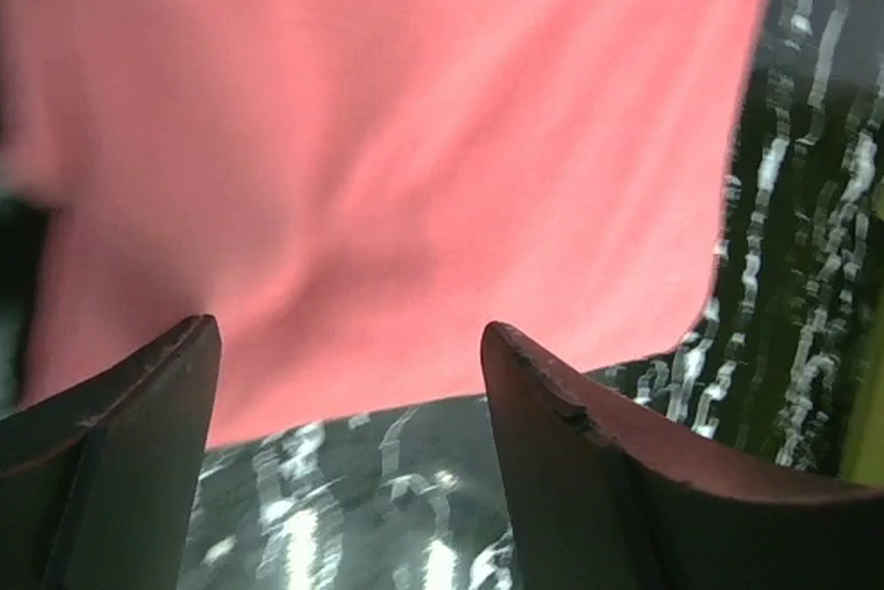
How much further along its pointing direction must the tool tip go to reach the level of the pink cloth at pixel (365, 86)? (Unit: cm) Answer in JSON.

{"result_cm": 5.4}

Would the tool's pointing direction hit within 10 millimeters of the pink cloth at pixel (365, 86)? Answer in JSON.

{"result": false}

